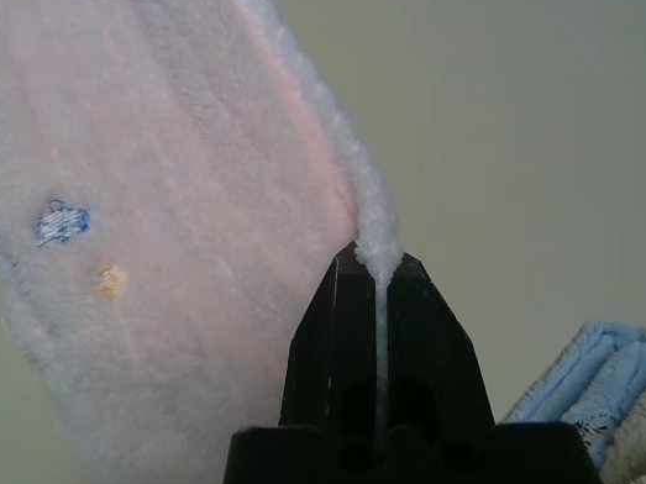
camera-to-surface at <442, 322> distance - 9 centimetres
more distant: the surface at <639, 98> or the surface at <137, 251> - The surface at <639, 98>
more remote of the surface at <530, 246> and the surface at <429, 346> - The surface at <530, 246>
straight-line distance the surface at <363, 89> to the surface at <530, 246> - 10 centimetres
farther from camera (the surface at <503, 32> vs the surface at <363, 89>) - The surface at <503, 32>
